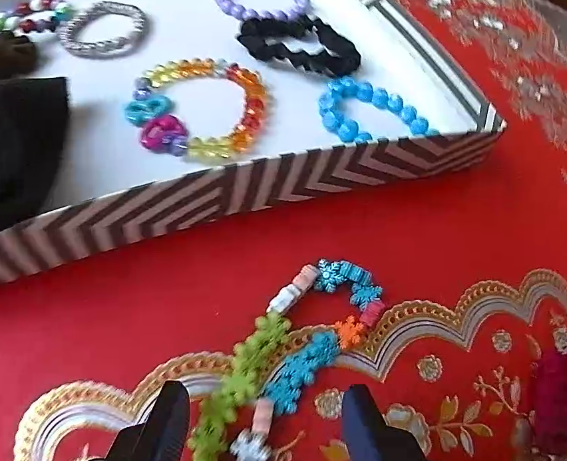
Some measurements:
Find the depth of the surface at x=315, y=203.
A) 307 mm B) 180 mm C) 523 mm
B

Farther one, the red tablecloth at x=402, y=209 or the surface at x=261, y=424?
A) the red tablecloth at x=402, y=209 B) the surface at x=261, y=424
A

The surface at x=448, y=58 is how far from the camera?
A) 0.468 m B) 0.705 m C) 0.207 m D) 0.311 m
C

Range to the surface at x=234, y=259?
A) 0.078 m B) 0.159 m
B

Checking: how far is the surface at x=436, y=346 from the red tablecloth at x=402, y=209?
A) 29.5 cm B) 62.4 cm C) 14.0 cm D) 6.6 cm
D

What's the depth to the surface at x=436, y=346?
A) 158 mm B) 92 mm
A

